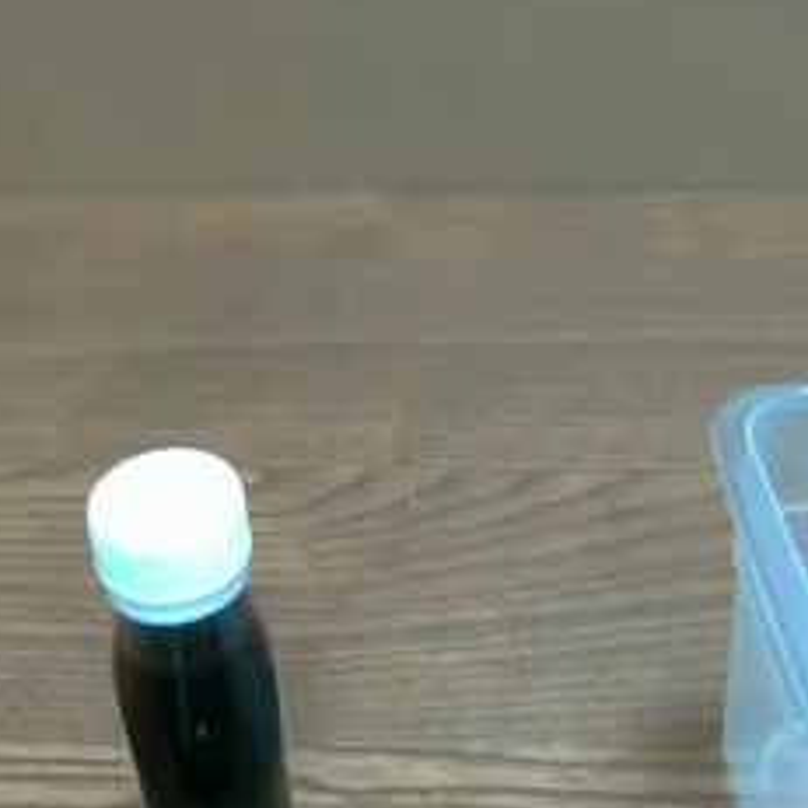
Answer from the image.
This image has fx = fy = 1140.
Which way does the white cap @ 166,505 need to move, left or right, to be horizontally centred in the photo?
right
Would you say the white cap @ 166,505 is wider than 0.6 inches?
yep
